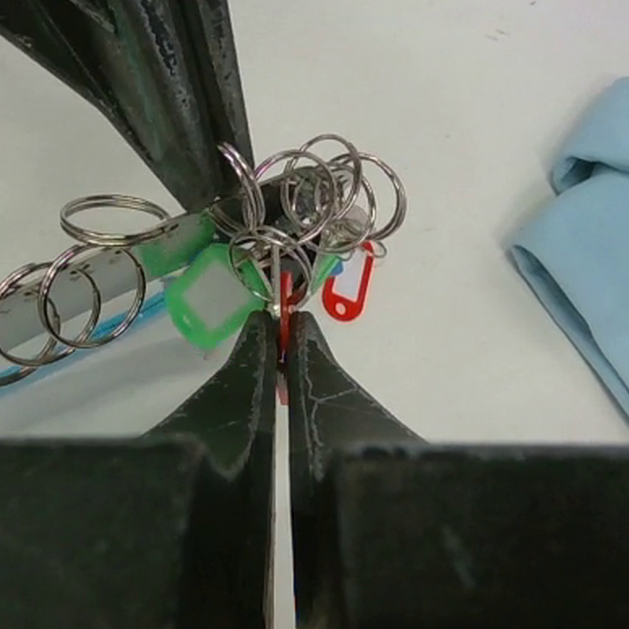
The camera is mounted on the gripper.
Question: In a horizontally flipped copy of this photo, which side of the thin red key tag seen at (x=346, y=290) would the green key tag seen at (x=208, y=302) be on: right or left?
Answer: Right.

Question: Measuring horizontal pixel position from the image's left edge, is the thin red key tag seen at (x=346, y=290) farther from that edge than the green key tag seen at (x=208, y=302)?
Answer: Yes.

